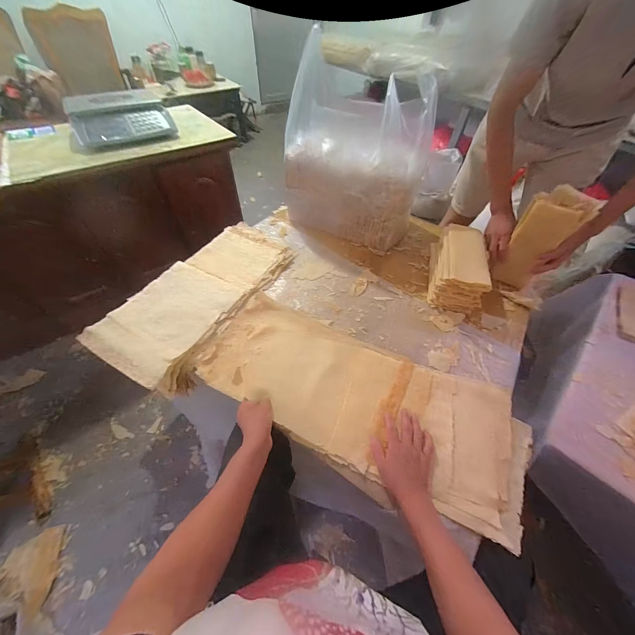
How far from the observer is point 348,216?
0.92 meters

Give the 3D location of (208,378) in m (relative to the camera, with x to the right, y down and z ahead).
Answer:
(-0.256, 0.145, 0.629)

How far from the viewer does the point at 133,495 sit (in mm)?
895

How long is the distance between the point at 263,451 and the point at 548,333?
4.294 feet

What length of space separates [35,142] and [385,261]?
1432mm

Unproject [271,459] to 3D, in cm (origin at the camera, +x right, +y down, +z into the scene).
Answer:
(-10.6, 33.1, 62.3)

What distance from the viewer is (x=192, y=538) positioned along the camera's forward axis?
0.34 metres

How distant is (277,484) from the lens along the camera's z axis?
609mm

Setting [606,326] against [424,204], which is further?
[424,204]

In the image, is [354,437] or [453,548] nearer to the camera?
[453,548]

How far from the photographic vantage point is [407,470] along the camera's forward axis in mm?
489

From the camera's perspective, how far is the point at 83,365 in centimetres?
127.4

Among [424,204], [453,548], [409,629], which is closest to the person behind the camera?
[409,629]

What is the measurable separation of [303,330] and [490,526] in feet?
1.81

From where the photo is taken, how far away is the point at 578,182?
2.800 ft

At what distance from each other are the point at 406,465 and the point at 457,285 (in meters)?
0.48

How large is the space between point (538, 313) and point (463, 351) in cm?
83.2

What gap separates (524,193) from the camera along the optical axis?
966 mm

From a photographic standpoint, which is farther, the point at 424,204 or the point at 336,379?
the point at 424,204

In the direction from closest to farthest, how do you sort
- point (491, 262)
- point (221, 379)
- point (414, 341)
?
1. point (221, 379)
2. point (414, 341)
3. point (491, 262)

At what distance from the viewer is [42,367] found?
3.890 ft

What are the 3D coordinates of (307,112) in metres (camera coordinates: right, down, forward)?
(-0.032, -0.658, 0.857)

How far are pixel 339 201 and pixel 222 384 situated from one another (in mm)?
688
